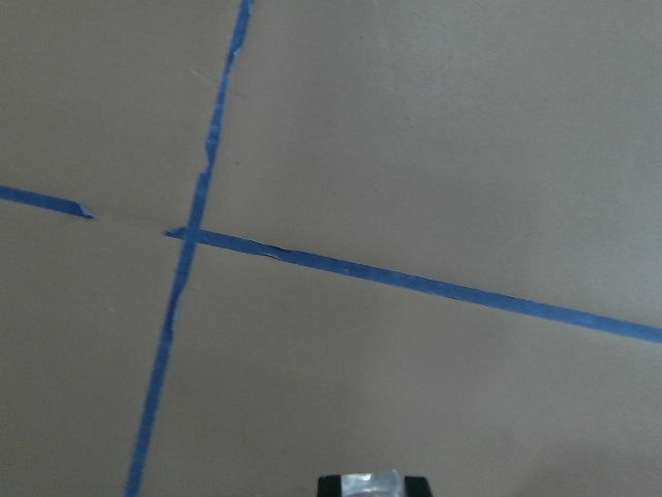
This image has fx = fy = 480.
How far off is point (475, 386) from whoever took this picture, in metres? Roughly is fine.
The depth is 0.33 m.
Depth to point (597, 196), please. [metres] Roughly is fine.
It's about 0.33 m away.
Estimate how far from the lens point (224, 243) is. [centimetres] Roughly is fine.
Roughly 34 cm from the viewpoint.
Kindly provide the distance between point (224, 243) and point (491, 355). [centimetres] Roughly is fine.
Looks like 20 cm.
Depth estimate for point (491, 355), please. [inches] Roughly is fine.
It's 13 in away.
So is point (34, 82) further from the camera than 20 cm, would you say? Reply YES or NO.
YES
